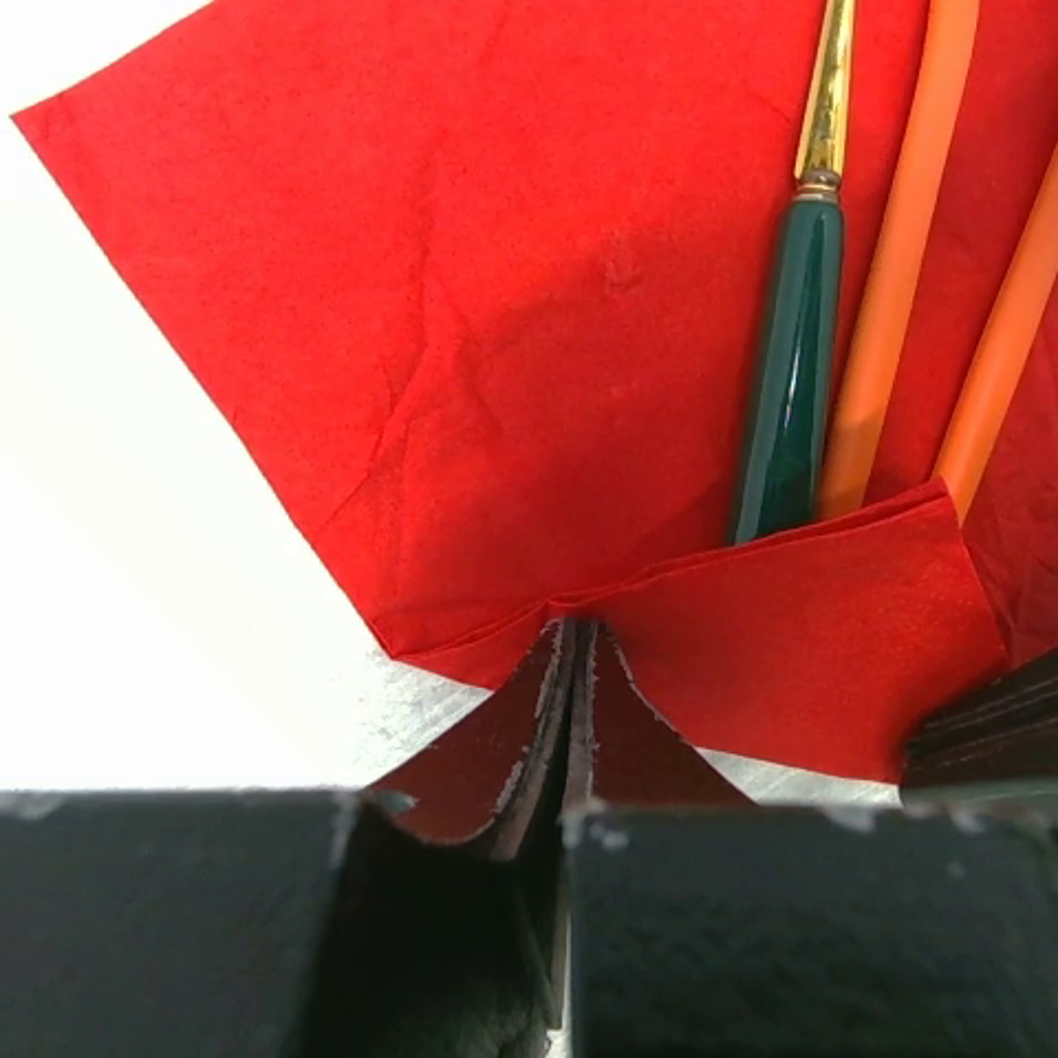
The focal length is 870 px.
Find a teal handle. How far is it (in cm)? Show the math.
Pixel: (783, 446)
Edges: (757, 368), (829, 379)
Size in pixels = sqrt((829 - 757)^2 + (379 - 368)^2) = 73 px
Physical size: about 1.2 cm
Distance = focal length * physical size / size in pixels = 870 * 1.2 / 73 = 14.3 cm
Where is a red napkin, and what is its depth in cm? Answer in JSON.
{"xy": [450, 241], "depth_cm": 13.5}
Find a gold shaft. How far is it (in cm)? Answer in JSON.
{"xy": [827, 109], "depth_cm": 13.7}
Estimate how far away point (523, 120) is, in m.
0.135
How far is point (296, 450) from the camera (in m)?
0.141
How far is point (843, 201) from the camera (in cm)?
14.1
